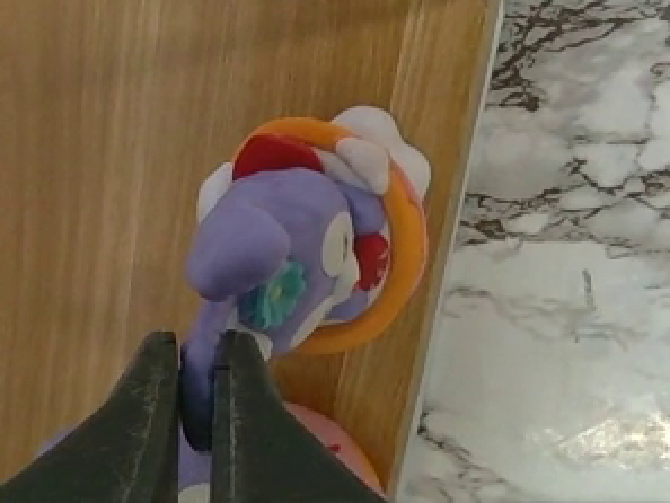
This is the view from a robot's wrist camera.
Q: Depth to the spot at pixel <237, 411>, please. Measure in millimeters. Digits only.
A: 106
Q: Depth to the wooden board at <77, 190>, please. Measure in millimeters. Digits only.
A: 279
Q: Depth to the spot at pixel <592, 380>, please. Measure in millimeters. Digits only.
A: 229
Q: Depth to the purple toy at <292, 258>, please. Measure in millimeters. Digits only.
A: 158
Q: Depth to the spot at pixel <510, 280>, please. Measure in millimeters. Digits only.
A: 234
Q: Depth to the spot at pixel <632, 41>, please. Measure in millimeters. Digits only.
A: 210
